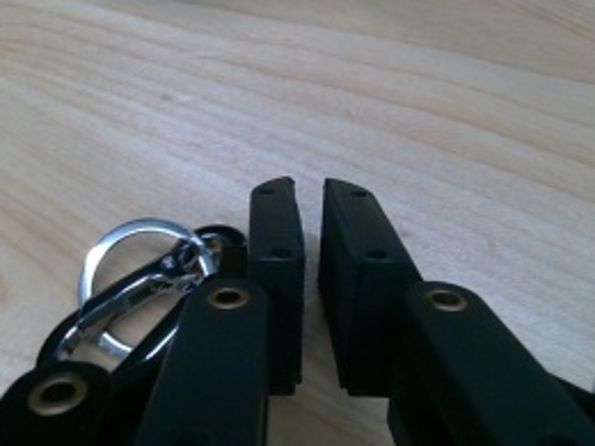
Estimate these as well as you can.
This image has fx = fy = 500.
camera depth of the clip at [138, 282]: 87 mm
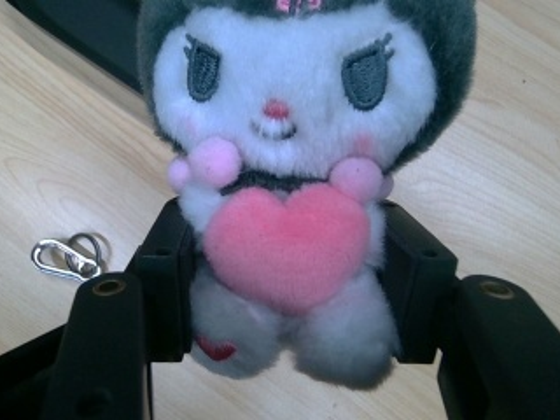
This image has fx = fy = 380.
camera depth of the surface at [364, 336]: 75 mm
